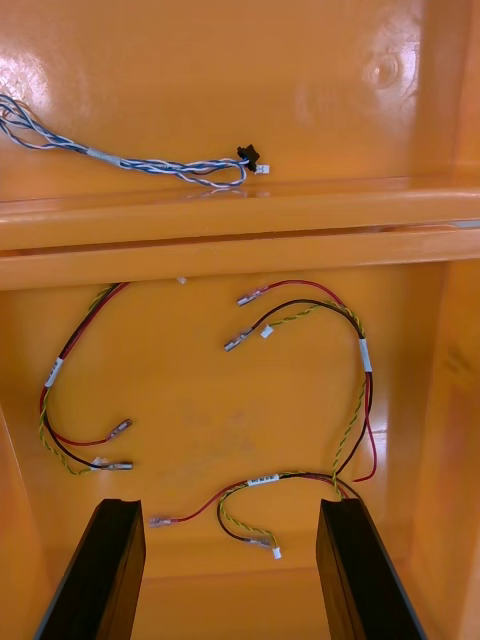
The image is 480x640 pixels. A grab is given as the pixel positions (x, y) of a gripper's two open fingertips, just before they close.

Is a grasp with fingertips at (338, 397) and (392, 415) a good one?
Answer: Yes

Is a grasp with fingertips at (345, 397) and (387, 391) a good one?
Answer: Yes

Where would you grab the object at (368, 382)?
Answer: [[346, 399], [385, 397]]

